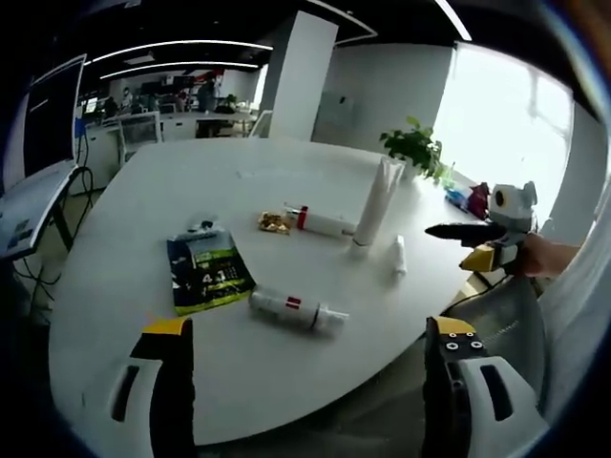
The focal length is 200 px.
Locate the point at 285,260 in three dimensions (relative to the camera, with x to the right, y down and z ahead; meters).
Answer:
(-0.039, 0.050, 0.325)

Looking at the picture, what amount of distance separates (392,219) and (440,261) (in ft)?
0.604

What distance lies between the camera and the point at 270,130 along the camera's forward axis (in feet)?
8.710

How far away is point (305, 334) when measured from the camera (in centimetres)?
22.2

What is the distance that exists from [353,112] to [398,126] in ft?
2.967

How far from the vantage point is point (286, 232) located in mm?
386

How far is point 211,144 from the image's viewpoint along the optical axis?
0.841 metres

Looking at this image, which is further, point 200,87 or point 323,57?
point 200,87

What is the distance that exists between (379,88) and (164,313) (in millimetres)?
3405

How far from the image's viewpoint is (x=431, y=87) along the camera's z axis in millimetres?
1785

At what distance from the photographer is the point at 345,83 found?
286.9 centimetres

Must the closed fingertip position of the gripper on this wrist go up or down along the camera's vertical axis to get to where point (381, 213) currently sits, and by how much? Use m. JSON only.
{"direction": "up", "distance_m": 0.076}

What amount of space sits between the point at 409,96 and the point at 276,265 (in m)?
2.956

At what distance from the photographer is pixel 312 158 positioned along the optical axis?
904mm

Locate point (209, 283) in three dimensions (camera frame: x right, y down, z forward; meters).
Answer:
(-0.137, 0.074, 0.246)

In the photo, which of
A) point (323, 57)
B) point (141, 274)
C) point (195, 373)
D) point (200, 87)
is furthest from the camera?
point (200, 87)

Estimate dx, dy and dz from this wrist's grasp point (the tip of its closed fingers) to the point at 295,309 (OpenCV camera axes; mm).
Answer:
(-14, 42, 96)

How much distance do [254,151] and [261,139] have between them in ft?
0.946

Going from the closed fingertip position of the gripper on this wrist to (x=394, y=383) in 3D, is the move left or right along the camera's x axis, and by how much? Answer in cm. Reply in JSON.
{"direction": "right", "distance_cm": 10.6}

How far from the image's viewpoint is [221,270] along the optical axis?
271 mm

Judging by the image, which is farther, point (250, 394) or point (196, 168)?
point (196, 168)

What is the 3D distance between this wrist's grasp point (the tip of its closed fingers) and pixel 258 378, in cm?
12.3

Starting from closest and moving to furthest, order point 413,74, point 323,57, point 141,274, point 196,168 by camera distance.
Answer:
point 141,274 < point 196,168 < point 413,74 < point 323,57

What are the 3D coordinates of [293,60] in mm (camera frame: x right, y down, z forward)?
(-227, -2350, 2090)

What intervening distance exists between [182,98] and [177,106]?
0.403m

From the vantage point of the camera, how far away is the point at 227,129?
315.8 centimetres

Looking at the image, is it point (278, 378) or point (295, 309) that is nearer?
point (278, 378)
